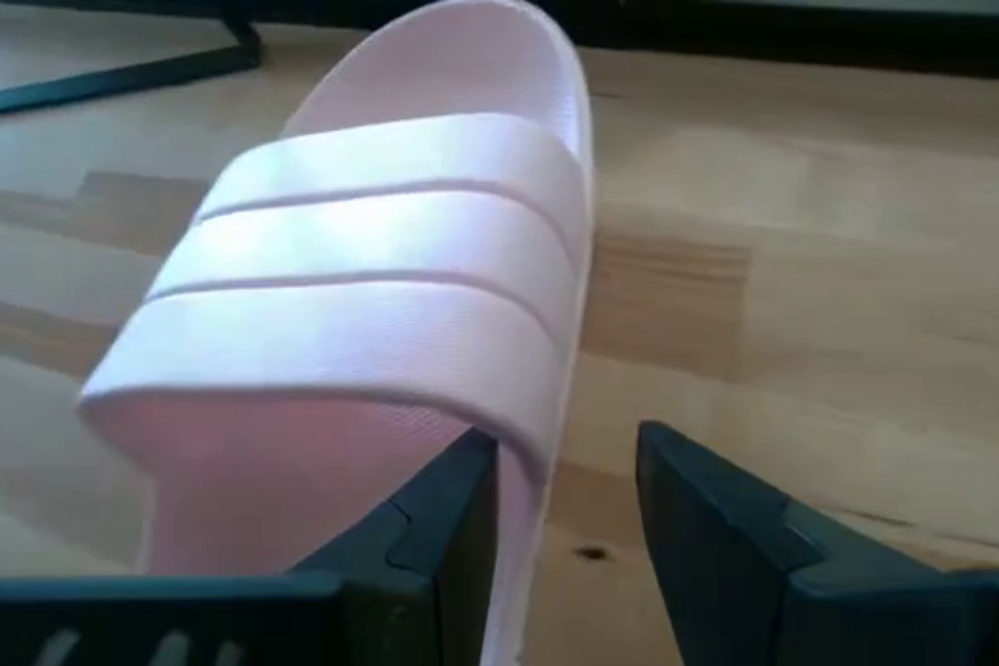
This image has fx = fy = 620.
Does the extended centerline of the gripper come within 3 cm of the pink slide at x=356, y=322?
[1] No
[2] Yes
1
